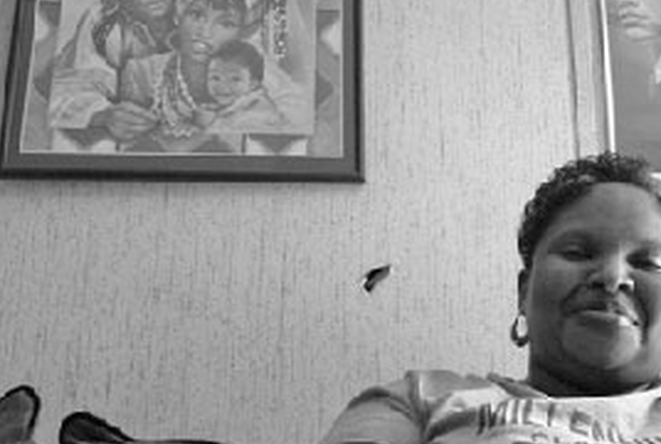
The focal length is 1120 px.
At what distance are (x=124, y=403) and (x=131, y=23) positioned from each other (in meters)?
0.75

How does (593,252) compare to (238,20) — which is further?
(238,20)

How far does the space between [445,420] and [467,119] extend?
1.08 meters

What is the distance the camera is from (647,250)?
1.33 meters

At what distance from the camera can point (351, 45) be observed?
2.19 meters

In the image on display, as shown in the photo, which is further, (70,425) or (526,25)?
(526,25)

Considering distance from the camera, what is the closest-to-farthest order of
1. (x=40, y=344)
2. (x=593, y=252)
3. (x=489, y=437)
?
1. (x=489, y=437)
2. (x=593, y=252)
3. (x=40, y=344)

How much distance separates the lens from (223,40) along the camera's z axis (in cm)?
218

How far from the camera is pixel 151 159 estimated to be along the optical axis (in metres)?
2.08

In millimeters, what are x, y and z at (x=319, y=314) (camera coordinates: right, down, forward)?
(-20, 166, 1998)

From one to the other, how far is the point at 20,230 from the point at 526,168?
95 centimetres

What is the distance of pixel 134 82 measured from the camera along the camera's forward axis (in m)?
2.14

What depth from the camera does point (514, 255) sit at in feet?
6.71

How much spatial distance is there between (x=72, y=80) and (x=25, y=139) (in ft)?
0.48

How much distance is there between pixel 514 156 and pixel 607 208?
2.52 ft

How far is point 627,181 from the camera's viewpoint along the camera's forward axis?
1448 millimetres

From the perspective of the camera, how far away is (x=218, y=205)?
6.80 feet

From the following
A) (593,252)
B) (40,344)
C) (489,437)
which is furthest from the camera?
(40,344)

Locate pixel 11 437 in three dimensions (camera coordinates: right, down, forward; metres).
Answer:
(-0.39, 0.26, 1.36)

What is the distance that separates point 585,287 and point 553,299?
0.13 ft

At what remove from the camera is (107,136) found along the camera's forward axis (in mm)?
2099

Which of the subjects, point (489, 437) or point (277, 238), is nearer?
point (489, 437)

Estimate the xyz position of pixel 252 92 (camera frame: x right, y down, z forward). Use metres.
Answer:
(-0.15, -0.24, 2.14)
